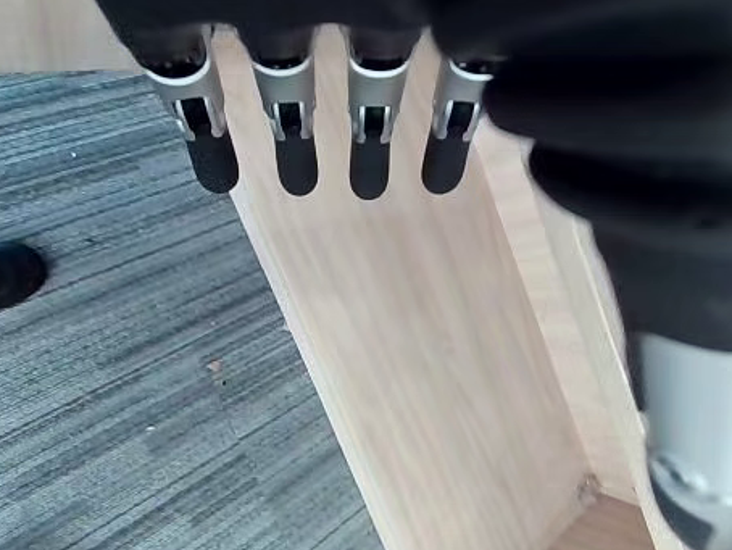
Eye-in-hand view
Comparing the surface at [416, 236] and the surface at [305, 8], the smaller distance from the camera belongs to the surface at [305, 8].
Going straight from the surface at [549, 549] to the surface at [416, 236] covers 0.505 m.
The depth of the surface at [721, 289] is 0.044 m.
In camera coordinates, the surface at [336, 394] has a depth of 0.611 m.
